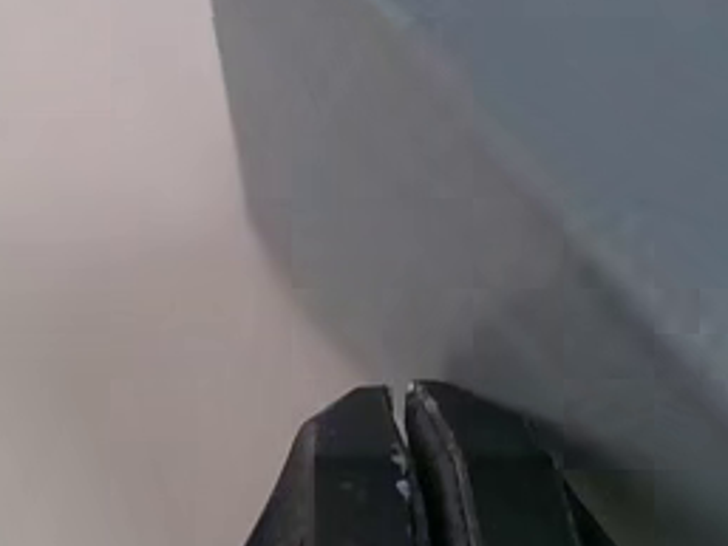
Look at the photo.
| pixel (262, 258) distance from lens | 12.6cm |
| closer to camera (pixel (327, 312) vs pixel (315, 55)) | pixel (315, 55) |
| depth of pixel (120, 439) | 11.5cm |
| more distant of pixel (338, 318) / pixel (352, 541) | pixel (338, 318) |
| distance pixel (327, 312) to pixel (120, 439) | 2.5cm |
